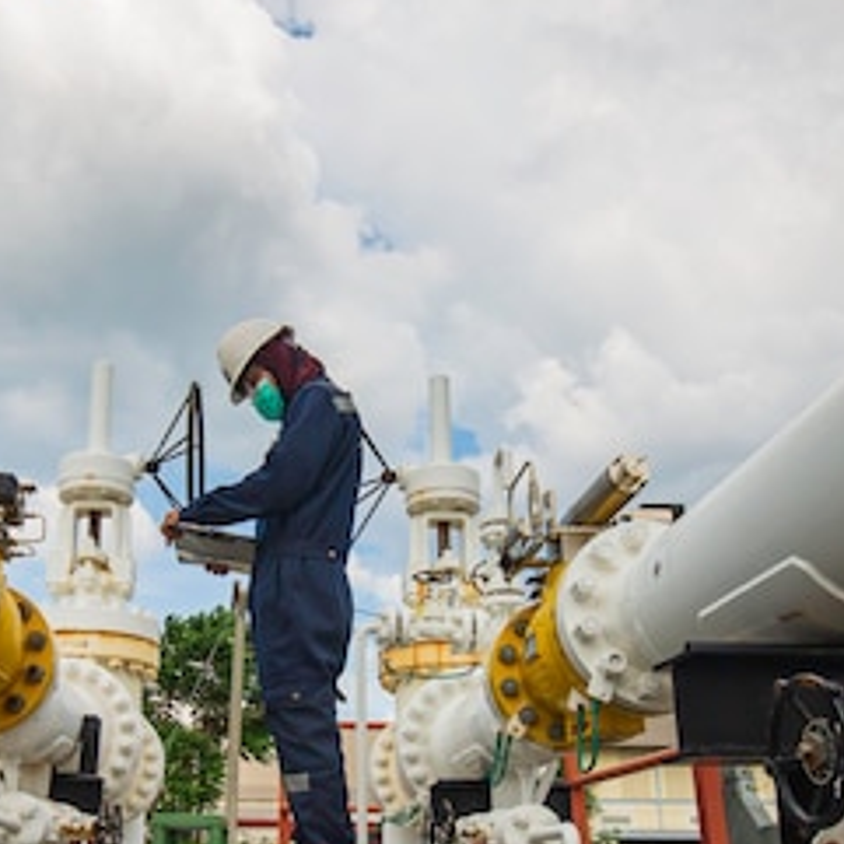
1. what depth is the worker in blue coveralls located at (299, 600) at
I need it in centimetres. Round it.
The depth of the worker in blue coveralls located at (299, 600) is 411 cm.
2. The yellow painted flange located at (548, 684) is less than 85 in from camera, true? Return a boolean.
false
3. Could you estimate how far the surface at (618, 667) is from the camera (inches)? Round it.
The surface at (618, 667) lies at roughly 143 in from the camera.
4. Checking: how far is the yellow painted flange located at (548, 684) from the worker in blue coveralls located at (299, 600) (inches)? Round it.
The distance from the yellow painted flange located at (548, 684) to the worker in blue coveralls located at (299, 600) is 31 in.
